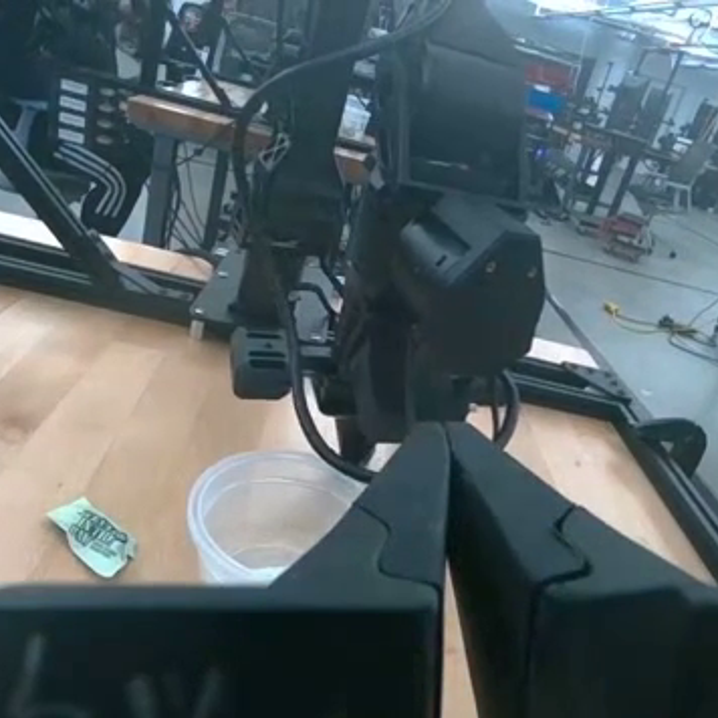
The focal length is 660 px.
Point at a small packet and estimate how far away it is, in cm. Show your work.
Location: (103, 545)
Opposite edges: (74, 552), (108, 517)
Size in pixels = sqrt((108 - 74)^2 + (552 - 517)^2) = 49 px
Real size ≈ 2.5 cm
Distance = focal length * real size / size in pixels = 660 * 2.5 / 49 = 33.7 cm
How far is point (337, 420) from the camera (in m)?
0.430
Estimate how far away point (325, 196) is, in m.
0.550
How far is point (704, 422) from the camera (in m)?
3.011
